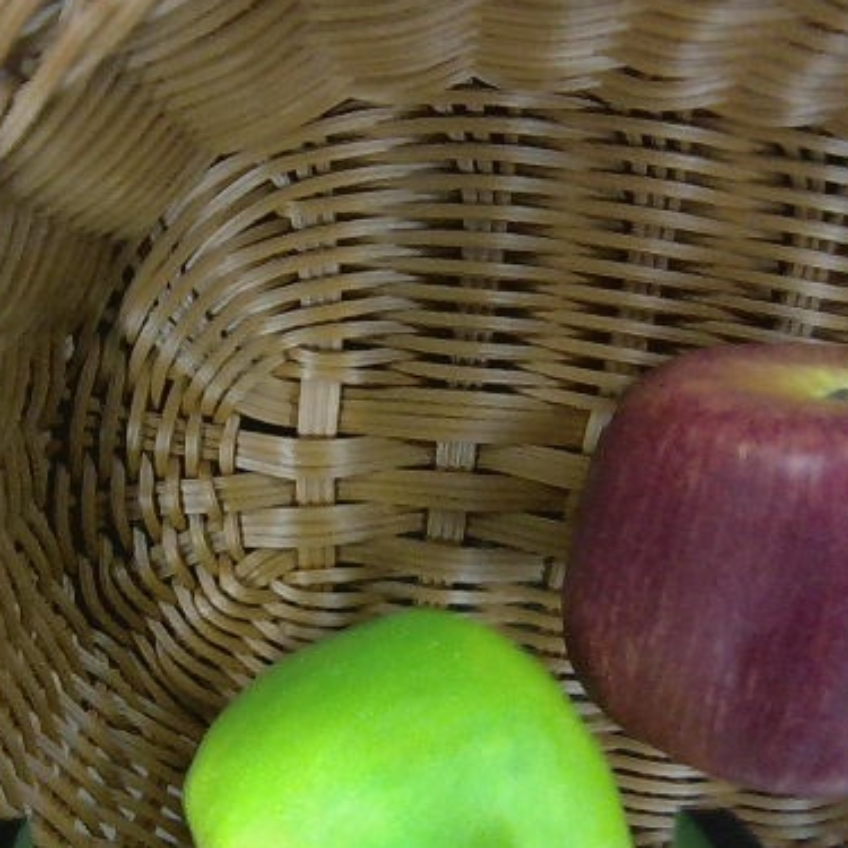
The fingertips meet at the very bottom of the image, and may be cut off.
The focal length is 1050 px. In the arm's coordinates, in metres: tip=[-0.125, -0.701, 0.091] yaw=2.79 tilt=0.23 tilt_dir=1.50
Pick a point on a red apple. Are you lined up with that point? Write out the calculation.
Red apple: at (774, 600)
Going straight down, the gripper lands at: (339, 797)
Error right in the picture ≈ 0.071 m
Error up in the picture ≈ 0.031 m
Picture right, in the arm's axes = (cos(yaw), sin(yaw)) = (cos(2.79), sin(2.79)) = (-0.939, 0.344)
Picture up, in the arm's axes = (-sin(yaw), cos(yaw)) = (-0.344, -0.939)
Move = error right * picture right + error up * picture up = 0.071 * (-0.939, 0.344) + 0.031 * (-0.344, -0.939) = (-0.077, -0.005) m
New position = tip + move = (-0.125, -0.701) + (-0.077, -0.005) = (-0.202, -0.706) m
Distance to move = sqrt((-0.077)^2 + (-0.005)^2) = 0.077 m
Lined up (within 0.02 m)? 0.077 >= 0.02, so no
